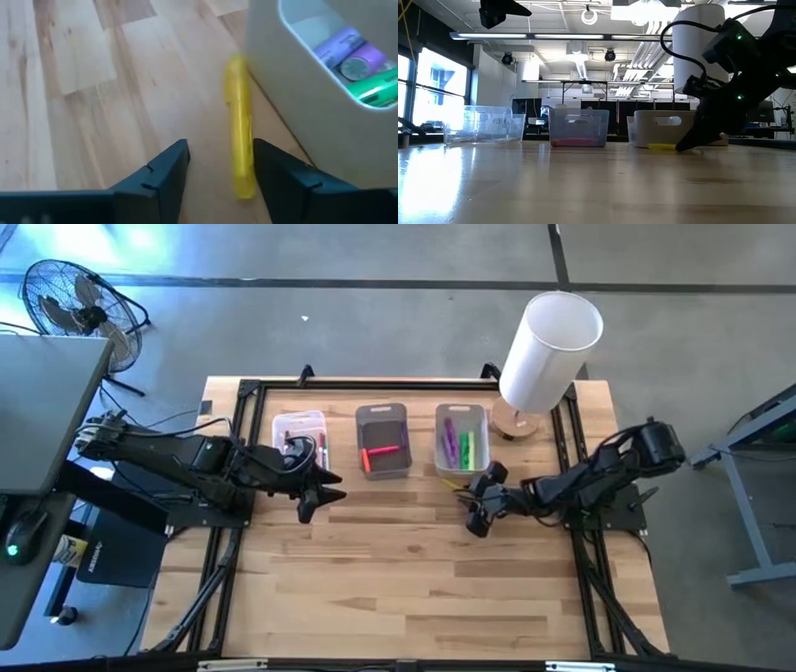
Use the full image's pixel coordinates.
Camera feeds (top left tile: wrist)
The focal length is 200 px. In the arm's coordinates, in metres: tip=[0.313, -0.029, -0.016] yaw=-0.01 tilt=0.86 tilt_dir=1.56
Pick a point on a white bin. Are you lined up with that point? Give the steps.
White bin: at (293, 93)
Going straight down, the gripper lands at: (221, 149)
Offset right in the image ~ 0.035 m
Offset up in the image ~ 0.021 m
Image right, in the arm's axes = (cos(yaw), sin(yaw)) = (cos(-0.01), sin(-0.01)) = (1.000, -0.010)
Image up, in the arm's axes = (-sin(yaw), cos(yaw)) = (0.010, 1.000)
Move = offset right * image right + offset up * image up = 0.035 * (1.000, -0.010) + 0.021 * (0.010, 1.000) = (0.035, 0.021) m
New position = tip + move = (0.313, -0.029) + (0.035, 0.021) = (0.348, -0.008) m
Distance to move = sqrt(0.035**2 + 0.021**2) = 0.041 m
Lined up (within 0.02 m)? 0.041 >= 0.02, so no
